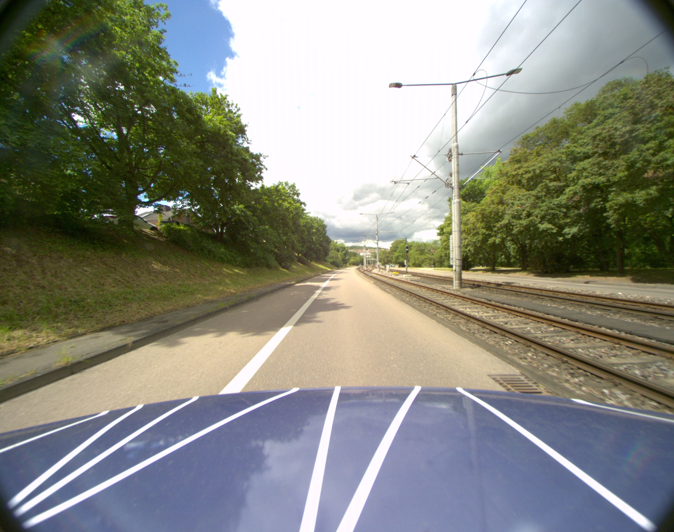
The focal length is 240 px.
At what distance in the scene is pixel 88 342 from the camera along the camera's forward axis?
526 cm

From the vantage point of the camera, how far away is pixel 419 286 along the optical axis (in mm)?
14993

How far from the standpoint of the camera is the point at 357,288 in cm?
1661

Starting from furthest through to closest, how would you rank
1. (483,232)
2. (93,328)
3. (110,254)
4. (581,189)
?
1. (483,232)
2. (581,189)
3. (110,254)
4. (93,328)

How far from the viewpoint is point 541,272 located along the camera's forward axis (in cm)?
2188

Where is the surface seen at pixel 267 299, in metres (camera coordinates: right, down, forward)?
(-3.69, 1.62, 12.27)

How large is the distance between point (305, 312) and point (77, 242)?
10.9 meters

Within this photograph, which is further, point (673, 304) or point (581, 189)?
point (581, 189)

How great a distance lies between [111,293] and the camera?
821 cm

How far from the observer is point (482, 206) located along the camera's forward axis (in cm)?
2390

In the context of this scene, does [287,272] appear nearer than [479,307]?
No

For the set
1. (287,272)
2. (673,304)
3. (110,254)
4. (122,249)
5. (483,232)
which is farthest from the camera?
(287,272)

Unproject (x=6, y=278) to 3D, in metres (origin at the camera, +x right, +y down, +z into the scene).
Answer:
(-9.00, 0.26, 6.41)

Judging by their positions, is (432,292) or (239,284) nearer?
(432,292)

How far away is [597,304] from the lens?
818cm

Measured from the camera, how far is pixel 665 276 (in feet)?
43.0

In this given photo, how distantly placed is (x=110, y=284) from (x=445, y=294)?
13603 mm

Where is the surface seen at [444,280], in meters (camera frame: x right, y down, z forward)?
(9.35, 1.00, 20.87)

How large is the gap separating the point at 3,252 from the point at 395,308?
41.8 feet

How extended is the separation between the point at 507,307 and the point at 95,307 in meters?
12.8

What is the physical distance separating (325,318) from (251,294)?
725 centimetres

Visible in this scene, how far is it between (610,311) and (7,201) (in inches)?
695

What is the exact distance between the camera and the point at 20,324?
207 inches
